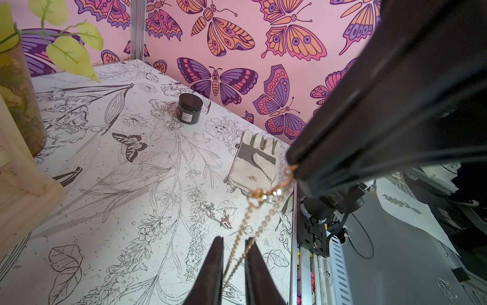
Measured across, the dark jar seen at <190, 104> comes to 2.5 inches.
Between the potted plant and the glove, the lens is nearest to the potted plant.
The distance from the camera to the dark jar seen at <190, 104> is 19.0 inches.
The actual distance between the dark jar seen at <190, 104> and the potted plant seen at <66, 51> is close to 10.8 inches.
